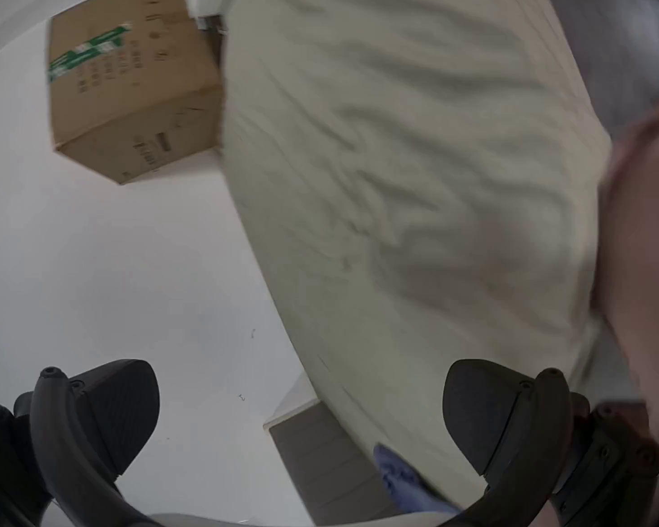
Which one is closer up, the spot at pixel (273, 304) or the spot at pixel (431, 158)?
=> spot at pixel (431, 158)
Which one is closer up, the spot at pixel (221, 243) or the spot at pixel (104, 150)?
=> spot at pixel (104, 150)
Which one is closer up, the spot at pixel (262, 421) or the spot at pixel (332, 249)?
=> spot at pixel (332, 249)
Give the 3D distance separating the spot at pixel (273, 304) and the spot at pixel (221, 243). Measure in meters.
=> 0.399
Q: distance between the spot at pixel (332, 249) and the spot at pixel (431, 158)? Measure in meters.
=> 0.247
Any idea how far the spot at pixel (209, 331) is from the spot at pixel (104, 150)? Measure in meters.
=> 0.917
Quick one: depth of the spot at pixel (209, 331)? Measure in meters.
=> 1.126
